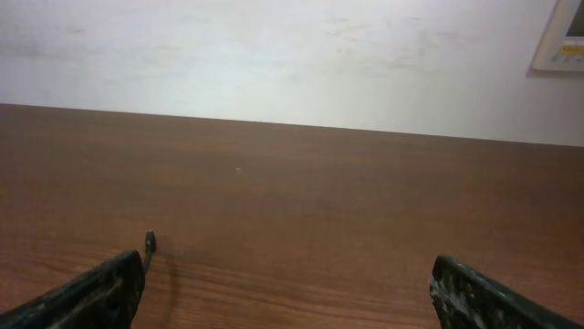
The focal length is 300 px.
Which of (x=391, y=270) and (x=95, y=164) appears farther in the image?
(x=95, y=164)

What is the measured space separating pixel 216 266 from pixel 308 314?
10.6 centimetres

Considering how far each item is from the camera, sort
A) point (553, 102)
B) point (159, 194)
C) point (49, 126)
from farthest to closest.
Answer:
point (49, 126)
point (553, 102)
point (159, 194)

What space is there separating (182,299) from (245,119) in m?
0.430

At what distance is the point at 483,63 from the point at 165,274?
1.959ft

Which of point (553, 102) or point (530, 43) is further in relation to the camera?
point (553, 102)

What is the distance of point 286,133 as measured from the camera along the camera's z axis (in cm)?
59.3

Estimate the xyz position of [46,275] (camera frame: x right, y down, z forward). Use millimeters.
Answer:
(-241, 111, 291)

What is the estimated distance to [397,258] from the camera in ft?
1.056

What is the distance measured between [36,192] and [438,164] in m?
0.616

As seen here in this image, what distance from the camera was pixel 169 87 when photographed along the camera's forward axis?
2.070 ft

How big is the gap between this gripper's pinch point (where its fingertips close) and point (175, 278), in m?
0.241

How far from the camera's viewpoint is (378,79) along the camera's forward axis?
56.3 centimetres

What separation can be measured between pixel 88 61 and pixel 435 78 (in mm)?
708

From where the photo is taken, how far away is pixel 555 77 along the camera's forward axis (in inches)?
20.40

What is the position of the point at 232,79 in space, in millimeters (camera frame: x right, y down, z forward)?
(-117, -169, 603)

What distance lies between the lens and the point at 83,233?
34.3cm

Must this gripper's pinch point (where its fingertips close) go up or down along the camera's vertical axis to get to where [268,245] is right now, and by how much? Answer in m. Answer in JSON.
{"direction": "down", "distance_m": 0.058}

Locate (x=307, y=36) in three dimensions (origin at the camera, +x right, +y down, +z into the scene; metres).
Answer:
(0.032, -0.233, 0.543)

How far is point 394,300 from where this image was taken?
0.277 meters

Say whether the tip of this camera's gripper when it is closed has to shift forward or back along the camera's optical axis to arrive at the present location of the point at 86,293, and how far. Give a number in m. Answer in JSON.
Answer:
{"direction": "back", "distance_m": 0.027}

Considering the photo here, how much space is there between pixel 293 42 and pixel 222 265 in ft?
1.373

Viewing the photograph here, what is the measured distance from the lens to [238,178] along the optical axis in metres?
0.451

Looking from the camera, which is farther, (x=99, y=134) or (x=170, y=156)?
(x=99, y=134)

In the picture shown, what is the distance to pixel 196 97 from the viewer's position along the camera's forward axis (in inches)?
24.90

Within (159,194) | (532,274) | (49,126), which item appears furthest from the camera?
(49,126)

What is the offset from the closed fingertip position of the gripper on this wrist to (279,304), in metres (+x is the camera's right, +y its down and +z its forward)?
(-0.009, 0.095, 0.176)
